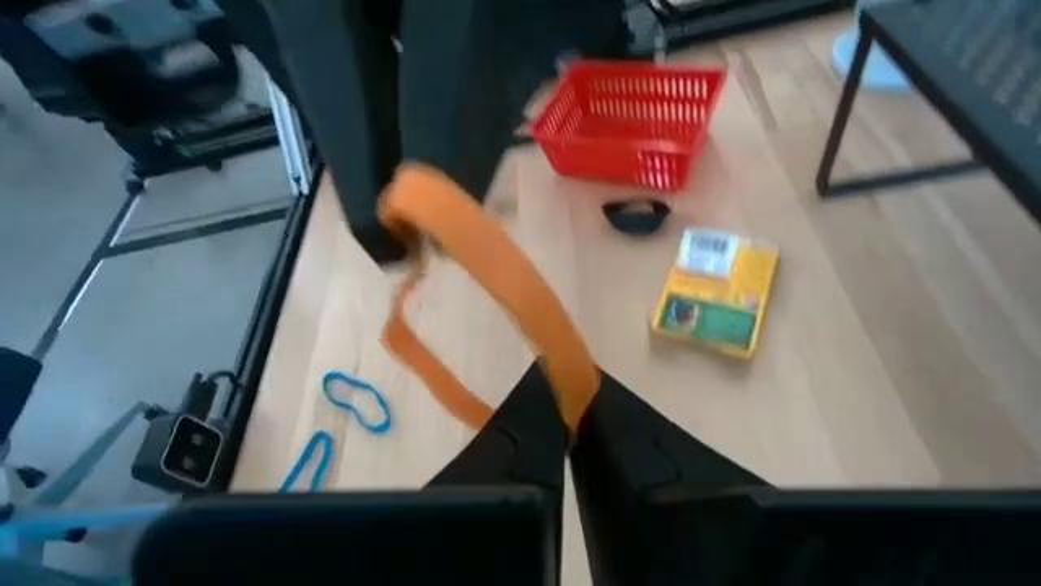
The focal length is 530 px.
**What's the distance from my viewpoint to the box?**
Its depth is about 38.6 centimetres.

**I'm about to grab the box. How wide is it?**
7.2 centimetres wide.

